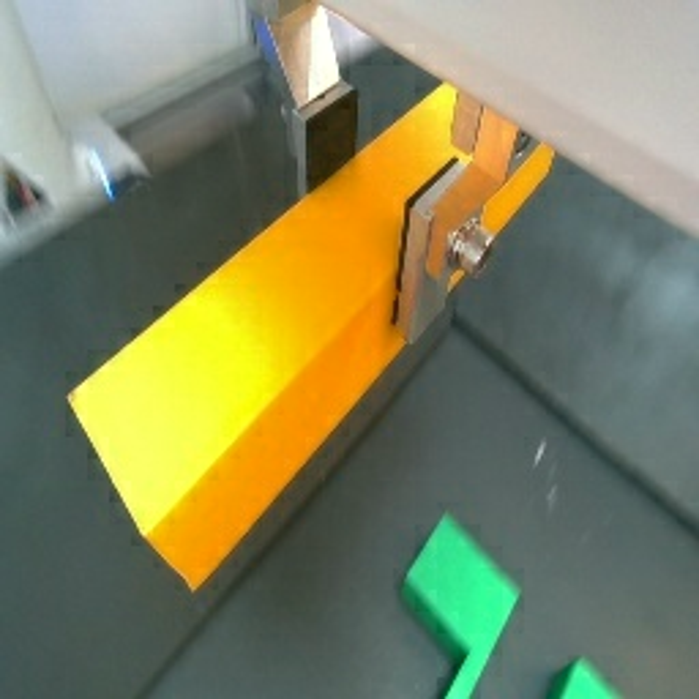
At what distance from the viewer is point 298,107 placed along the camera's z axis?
138 millimetres

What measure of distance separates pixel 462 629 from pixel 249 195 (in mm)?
259

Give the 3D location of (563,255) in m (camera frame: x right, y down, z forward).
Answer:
(0.200, -0.066, 0.382)

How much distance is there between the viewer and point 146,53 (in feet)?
2.037

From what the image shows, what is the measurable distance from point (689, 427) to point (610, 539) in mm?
96

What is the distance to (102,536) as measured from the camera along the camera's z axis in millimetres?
251

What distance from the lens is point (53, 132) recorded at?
32.7 centimetres

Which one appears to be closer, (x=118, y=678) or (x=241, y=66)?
(x=118, y=678)

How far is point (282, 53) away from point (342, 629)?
26.7cm

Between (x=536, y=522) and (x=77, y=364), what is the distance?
0.331 meters

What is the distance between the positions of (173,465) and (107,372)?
1.15 inches

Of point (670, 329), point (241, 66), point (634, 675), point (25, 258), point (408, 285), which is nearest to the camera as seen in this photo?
point (408, 285)

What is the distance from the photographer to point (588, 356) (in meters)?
0.374

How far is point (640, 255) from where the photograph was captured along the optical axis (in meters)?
0.358

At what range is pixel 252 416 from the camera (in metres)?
0.109

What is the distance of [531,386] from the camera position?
393 millimetres

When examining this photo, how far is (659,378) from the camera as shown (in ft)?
1.149

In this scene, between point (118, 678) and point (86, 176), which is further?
point (86, 176)

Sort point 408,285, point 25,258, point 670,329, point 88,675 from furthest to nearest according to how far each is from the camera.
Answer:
point 670,329 > point 88,675 > point 25,258 > point 408,285

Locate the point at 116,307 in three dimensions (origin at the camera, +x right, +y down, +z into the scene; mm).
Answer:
(-134, -20, 253)

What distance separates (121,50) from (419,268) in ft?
2.124

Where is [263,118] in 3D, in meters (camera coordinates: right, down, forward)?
(-0.056, -0.126, 0.306)

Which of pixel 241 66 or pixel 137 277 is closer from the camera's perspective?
pixel 137 277
